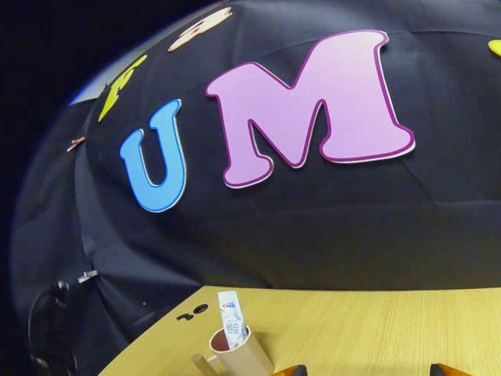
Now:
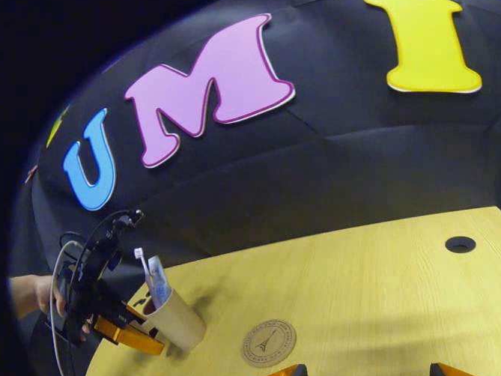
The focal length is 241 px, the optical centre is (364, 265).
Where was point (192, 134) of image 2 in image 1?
[290, 163]
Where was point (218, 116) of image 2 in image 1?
[325, 150]
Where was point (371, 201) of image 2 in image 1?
[460, 267]
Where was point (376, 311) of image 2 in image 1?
out of view
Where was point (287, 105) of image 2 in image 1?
[404, 158]
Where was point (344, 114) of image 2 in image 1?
[458, 181]
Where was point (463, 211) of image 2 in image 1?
out of view
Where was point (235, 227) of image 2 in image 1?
[314, 268]
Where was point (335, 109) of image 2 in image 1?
[451, 173]
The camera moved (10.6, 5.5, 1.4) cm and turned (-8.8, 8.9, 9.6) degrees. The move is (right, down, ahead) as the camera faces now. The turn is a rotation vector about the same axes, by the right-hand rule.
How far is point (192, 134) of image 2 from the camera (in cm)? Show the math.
Same point in image 1: (290, 163)
Lens distortion: too large to triangulate
Depth by eye ≈ 30.7 cm
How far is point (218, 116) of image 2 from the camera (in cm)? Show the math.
Same point in image 1: (325, 150)
Lens distortion: too large to triangulate
Depth by eye ≈ 29.7 cm
